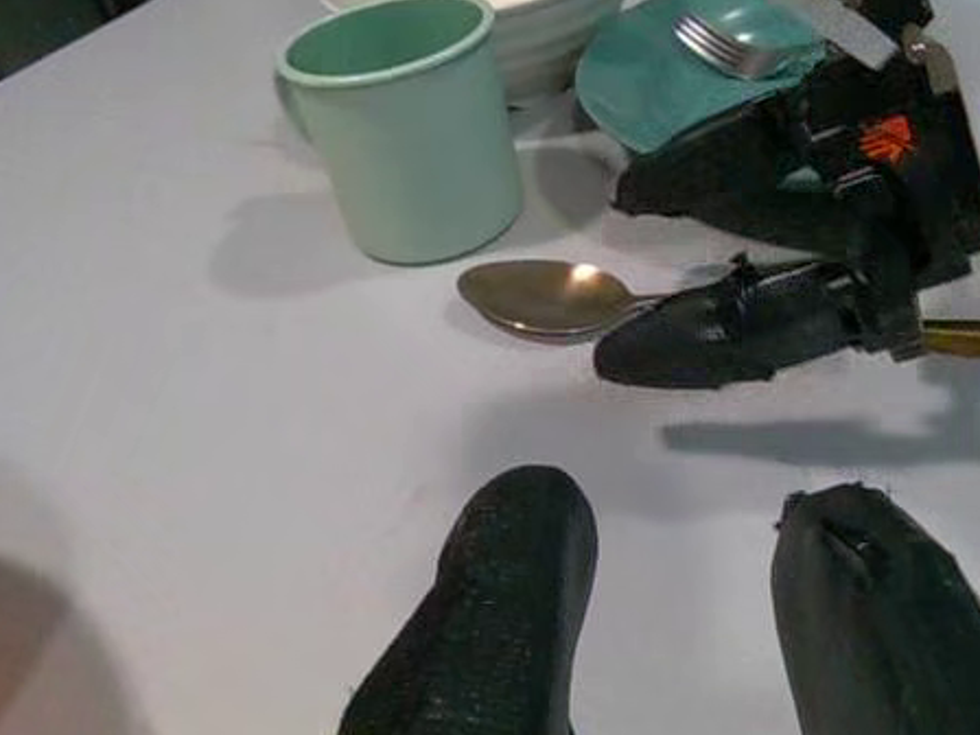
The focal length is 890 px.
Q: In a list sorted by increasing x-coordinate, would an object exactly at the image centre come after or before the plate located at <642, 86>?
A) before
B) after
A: A
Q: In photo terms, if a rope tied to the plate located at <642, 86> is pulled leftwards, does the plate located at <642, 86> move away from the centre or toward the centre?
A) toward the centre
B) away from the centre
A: A
